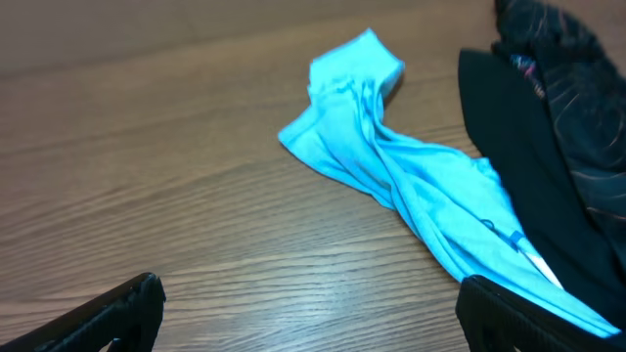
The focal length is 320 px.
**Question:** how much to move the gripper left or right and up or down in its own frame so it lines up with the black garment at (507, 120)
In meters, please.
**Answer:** 0.236 meters to the right, 0.027 meters down

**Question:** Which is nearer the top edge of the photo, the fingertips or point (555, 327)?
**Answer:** the fingertips

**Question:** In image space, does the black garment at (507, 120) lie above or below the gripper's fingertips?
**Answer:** above

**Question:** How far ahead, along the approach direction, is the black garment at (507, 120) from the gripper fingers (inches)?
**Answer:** 11.9 inches

